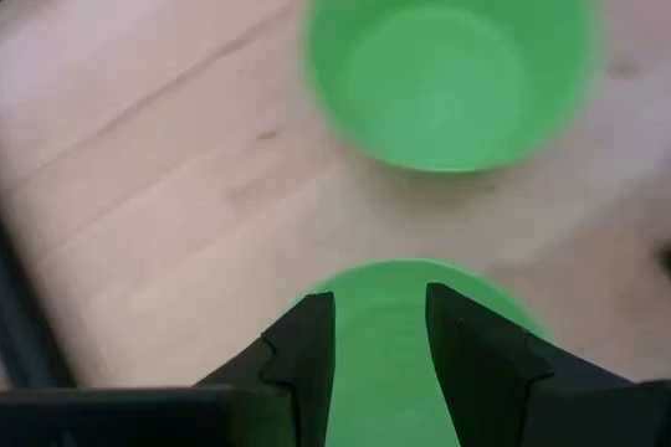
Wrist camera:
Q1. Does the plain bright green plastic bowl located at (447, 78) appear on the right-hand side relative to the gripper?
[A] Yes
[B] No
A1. A

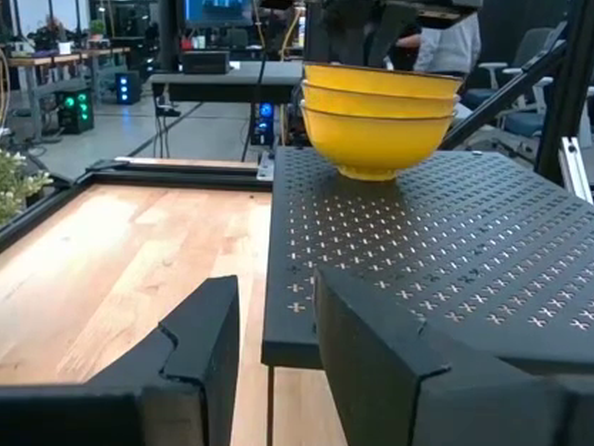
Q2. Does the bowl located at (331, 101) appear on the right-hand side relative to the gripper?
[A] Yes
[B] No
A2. A

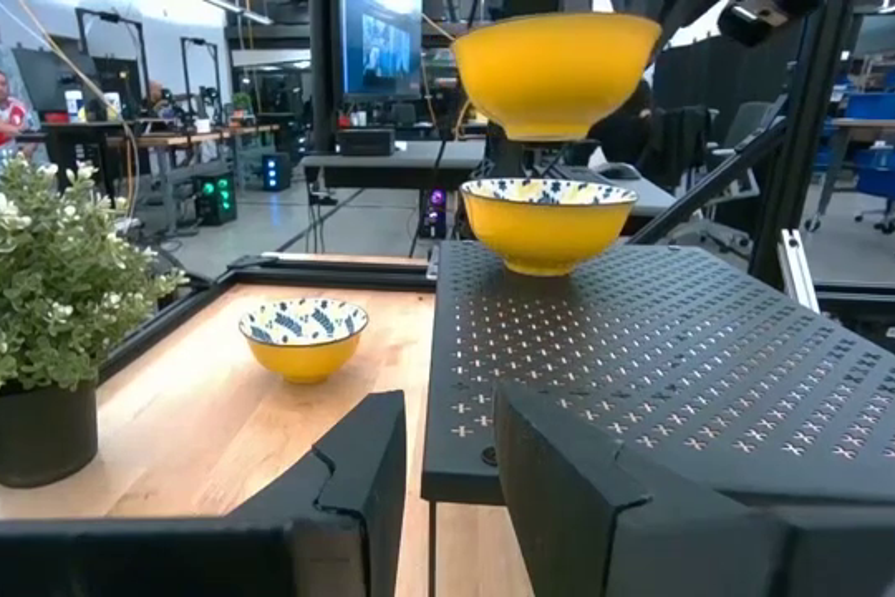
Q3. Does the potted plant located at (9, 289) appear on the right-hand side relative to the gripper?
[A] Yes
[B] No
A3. B

